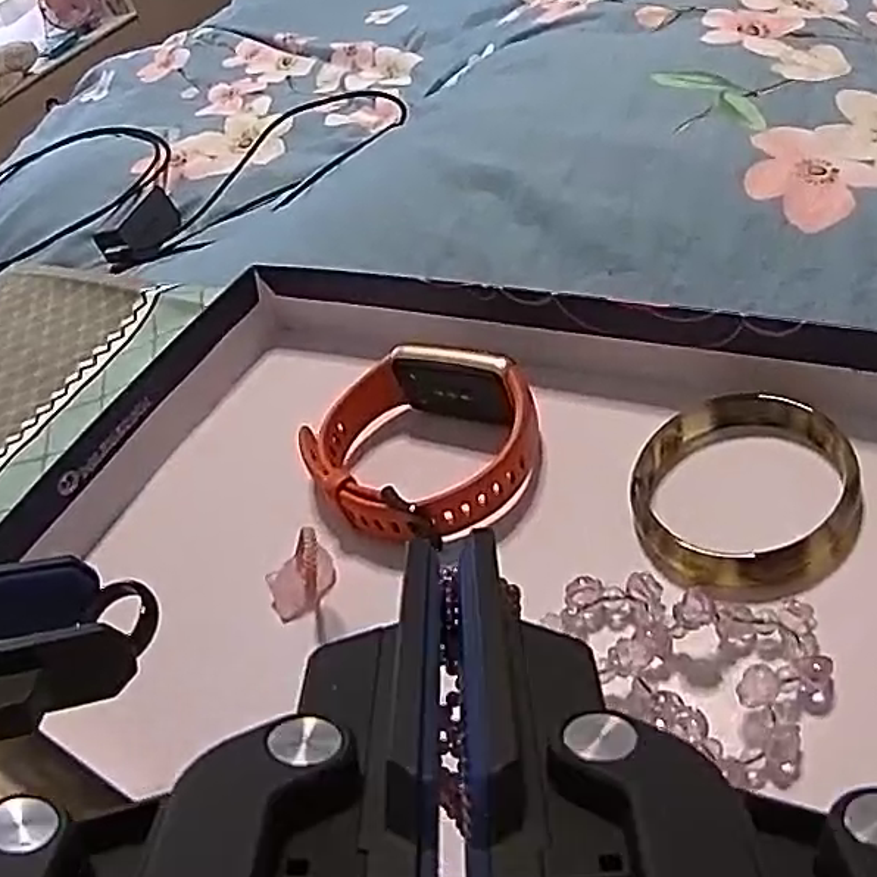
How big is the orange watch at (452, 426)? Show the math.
True span ≈ 6.6 cm
Opposite edges: (342, 516), (520, 372)
Apparent span = √((520 − 342)² + (516 − 372)²) = 229 px
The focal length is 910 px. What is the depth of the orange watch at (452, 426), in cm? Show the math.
Depth = focal length × true span ÷ apparent span = 910 × 6.6 ÷ 229 = 26.2 cm
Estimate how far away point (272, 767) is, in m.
0.074
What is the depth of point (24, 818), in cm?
6.4
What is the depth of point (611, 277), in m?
0.448
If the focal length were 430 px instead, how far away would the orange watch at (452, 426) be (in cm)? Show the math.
Depth = focal length × true span ÷ apparent span = 430 × 6.6 ÷ 229 = 12.4 cm
